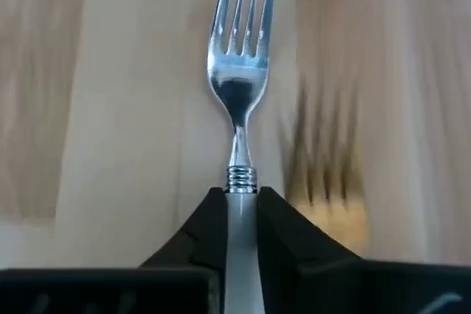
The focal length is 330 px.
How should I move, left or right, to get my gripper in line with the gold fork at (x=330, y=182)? right
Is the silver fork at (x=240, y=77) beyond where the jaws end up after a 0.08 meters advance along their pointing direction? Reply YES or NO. NO
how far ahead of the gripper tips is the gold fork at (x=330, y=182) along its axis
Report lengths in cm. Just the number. 1.2
